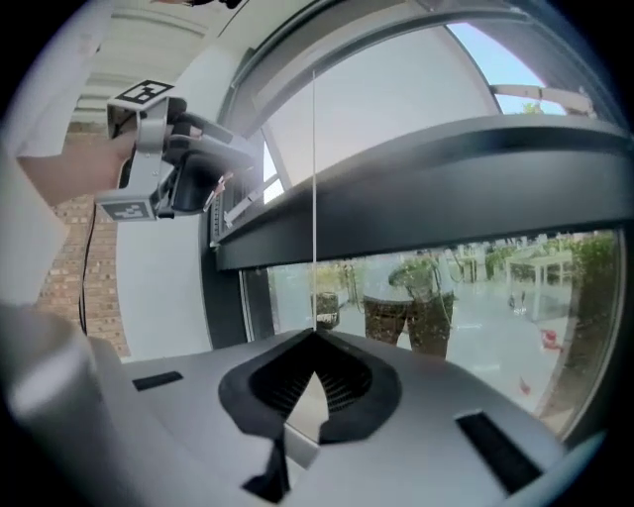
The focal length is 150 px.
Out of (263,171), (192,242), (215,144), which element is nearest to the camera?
(215,144)

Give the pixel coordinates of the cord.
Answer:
[314, 197]

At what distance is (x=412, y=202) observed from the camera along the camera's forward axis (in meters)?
0.107

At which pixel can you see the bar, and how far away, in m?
(427, 187), 0.098 m

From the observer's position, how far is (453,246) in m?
0.100

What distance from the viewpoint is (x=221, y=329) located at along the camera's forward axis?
0.402 m

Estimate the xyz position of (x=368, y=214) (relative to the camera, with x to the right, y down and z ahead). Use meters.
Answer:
(0.048, -0.037, 0.132)

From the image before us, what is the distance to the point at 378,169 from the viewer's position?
4.59 inches

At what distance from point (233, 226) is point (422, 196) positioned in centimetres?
31.9

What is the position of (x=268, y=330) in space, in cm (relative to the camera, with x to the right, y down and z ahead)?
(-16.8, 27.1, 49.0)

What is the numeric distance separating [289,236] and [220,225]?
0.319 metres

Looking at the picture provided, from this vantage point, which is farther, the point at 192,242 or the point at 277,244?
the point at 192,242

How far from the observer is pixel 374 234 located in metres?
0.130

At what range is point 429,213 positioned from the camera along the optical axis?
0.100 metres

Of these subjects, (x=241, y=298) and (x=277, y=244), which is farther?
(x=241, y=298)

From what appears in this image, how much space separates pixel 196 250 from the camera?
1.298ft

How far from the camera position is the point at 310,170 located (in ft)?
1.811

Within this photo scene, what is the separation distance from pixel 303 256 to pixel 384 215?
10.5cm

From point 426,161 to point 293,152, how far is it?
60.8 cm
